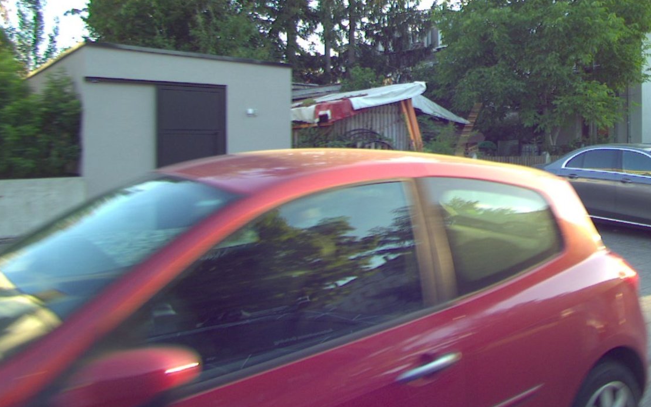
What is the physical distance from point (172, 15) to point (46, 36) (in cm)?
360

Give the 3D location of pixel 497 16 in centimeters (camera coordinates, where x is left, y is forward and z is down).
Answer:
(-494, 1590, -517)

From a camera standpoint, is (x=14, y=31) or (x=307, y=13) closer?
(x=14, y=31)

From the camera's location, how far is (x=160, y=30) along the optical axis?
21158mm

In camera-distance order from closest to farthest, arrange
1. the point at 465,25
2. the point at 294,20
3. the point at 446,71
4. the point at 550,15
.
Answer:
the point at 550,15 < the point at 465,25 < the point at 446,71 < the point at 294,20

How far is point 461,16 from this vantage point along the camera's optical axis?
1658cm

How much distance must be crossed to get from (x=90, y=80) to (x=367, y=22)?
20.0 metres

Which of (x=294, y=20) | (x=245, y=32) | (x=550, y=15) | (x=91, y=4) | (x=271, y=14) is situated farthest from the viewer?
(x=294, y=20)

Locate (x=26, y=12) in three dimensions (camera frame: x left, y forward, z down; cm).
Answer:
(844, 1759, -530)

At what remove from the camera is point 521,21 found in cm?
1664

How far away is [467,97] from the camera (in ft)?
55.0

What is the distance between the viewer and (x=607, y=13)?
17.0m

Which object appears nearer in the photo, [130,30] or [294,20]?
[130,30]

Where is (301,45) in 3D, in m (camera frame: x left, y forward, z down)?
(1.08, 27.53, -7.21)

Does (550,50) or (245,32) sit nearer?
(550,50)

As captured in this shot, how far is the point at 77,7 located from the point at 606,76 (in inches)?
743

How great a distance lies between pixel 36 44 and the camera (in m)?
17.5

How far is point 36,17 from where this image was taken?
1762 cm

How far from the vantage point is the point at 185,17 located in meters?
21.5

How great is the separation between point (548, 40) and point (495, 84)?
4582 millimetres

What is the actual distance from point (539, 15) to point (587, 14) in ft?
4.51

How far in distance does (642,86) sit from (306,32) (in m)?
14.9

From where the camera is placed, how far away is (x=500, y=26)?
16193 mm
